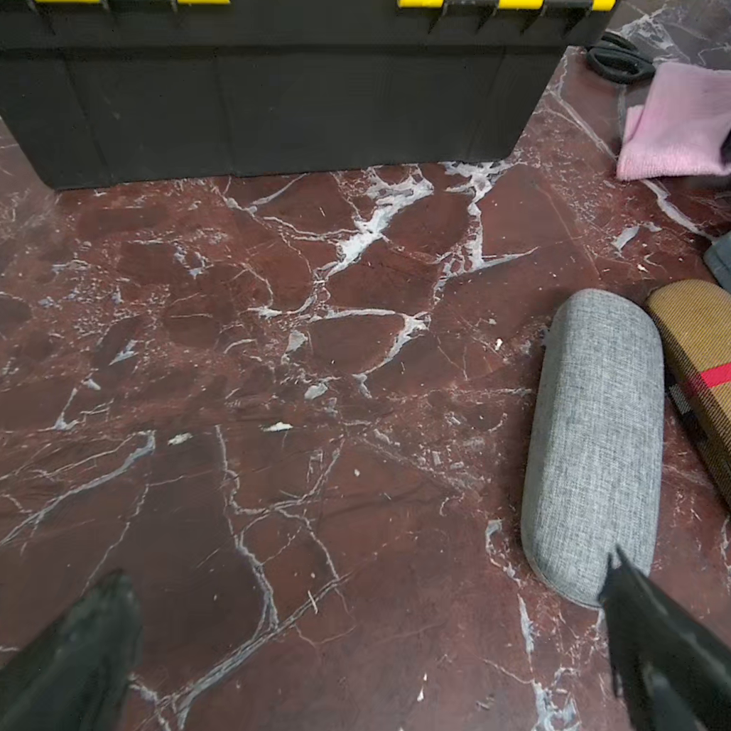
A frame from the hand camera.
How long does the grey eyeglass case at x=592, y=483 measure from end to end in inches? Tell me briefly. -> 6.3 inches or so.
How wide must the gripper open to fit around the grey eyeglass case at x=592, y=483 in inches? Tell me briefly. -> It's about 2.5 inches across.
